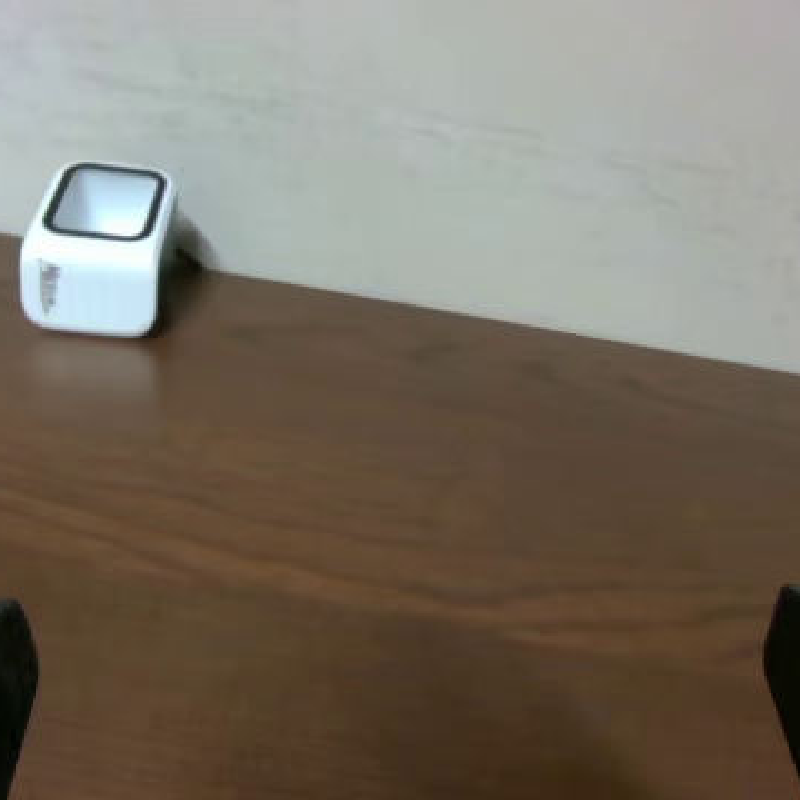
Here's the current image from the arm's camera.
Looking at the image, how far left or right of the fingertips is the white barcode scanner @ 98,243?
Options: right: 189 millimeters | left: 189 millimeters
left: 189 millimeters

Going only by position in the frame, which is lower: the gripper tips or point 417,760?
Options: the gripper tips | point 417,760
point 417,760

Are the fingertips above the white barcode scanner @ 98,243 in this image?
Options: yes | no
no

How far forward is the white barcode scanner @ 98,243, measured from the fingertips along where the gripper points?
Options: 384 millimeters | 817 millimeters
384 millimeters

